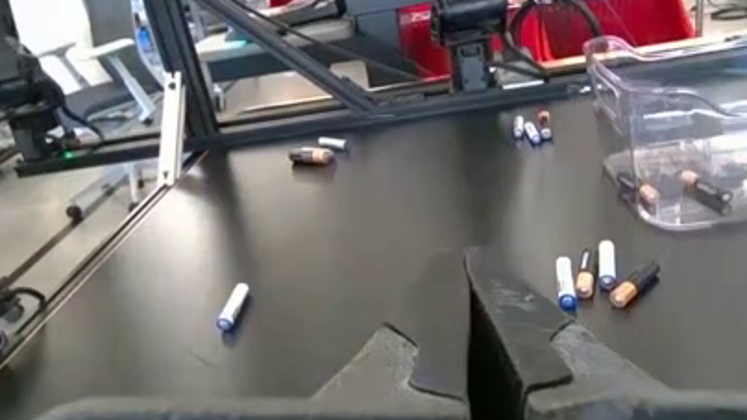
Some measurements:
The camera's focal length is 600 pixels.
### If sunlight bounced off a mirror at the white cylindrical battery at (x=228, y=319) and landed on the dark copper-tipped battery at (x=638, y=282), which way in the frame would the reflected light travel, right or left?
Options: right | left
right

### To help a person at the camera spot the white cylindrical battery at (x=228, y=319), should I tell them it's right or left of the dark copper-tipped battery at (x=638, y=282)?
Options: left | right
left

